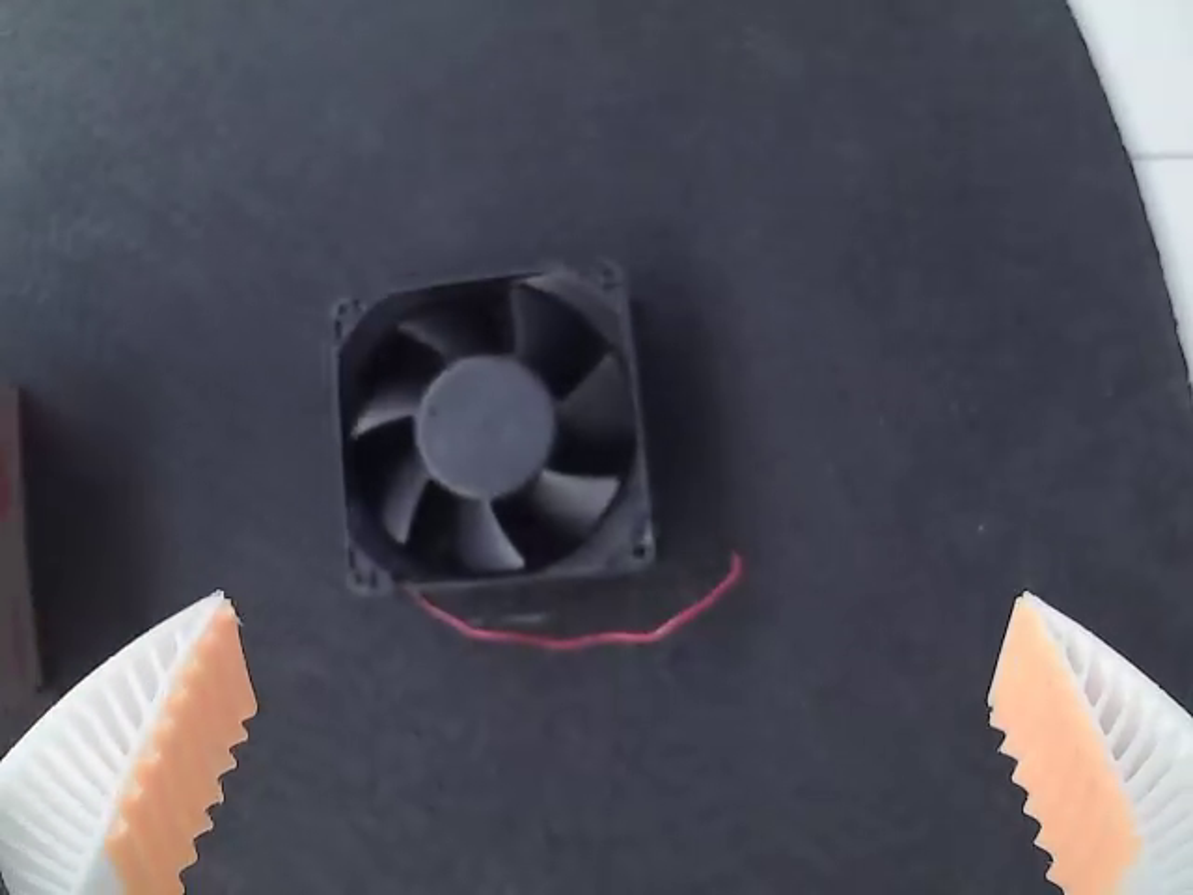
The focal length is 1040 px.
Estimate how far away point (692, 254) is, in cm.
33.7
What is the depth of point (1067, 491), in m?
0.319
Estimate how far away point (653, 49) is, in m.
0.350
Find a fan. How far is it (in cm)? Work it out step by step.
Location: (494, 429)
Endpoints: (477, 280), (504, 577)
Size in the image = sqrt((504 - 477)**2 + (577 - 280)**2) = 298 px
Real size ~ 9.0 cm
Depth = focal length * real size / size in the image = 1040 * 9.0 / 298 = 31.4 cm
